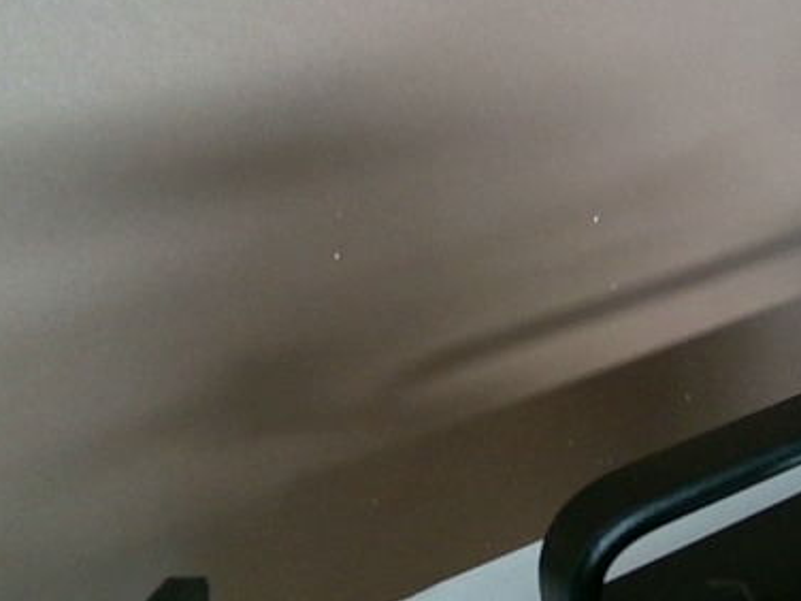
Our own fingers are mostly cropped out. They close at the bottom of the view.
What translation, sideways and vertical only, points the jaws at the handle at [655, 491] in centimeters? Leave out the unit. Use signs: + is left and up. (-3.7, 2.7)
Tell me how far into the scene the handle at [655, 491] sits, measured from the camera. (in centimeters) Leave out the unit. 14.9
